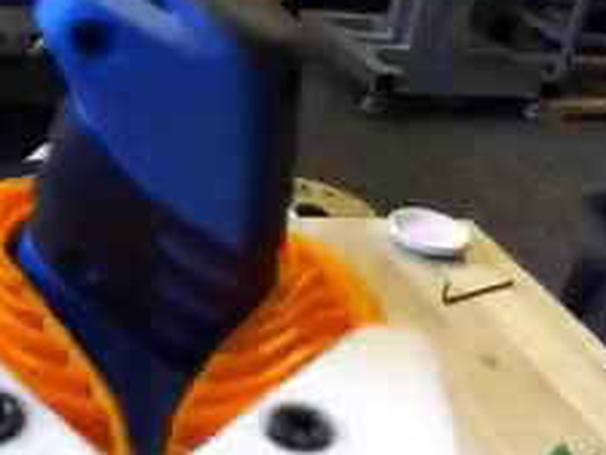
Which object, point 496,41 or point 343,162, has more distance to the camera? point 496,41
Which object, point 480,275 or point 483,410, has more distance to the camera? point 480,275
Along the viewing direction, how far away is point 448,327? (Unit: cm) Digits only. 83.6
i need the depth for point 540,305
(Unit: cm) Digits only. 89.3
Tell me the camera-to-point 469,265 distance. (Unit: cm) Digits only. 92.9
